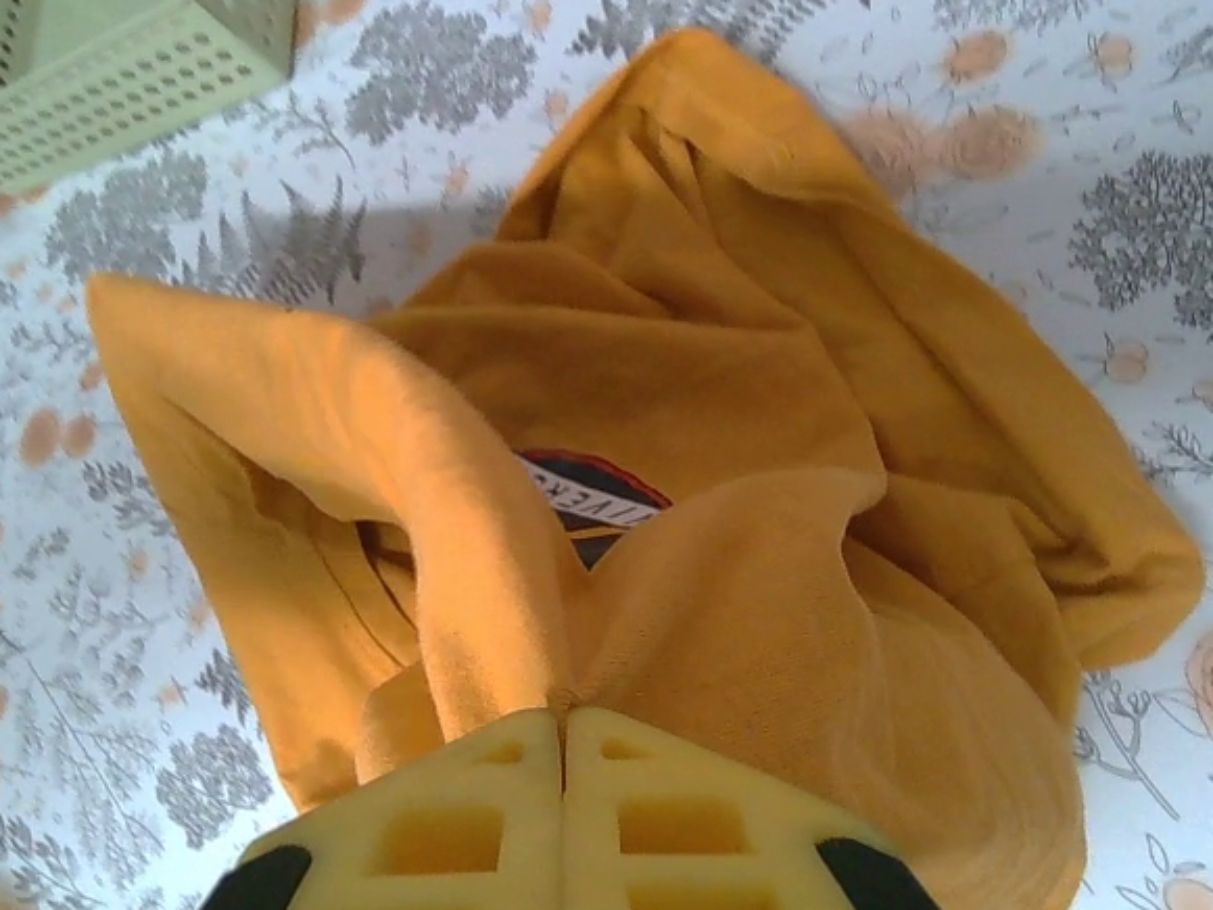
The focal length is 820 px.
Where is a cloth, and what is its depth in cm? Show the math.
Pixel: (704, 460)
Edges: (267, 735), (1082, 390)
Size in the image = √((1082 − 267)² + (735 − 390)²) = 885 px
True size ≈ 31.9 cm
Distance from the camera = focal length × true size / size in the image = 820 × 31.9 / 885 = 29.6 cm
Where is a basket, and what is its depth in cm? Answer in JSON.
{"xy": [101, 42], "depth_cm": 44.1}
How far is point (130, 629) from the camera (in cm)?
44.3
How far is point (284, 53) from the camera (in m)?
0.486
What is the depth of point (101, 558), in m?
0.467
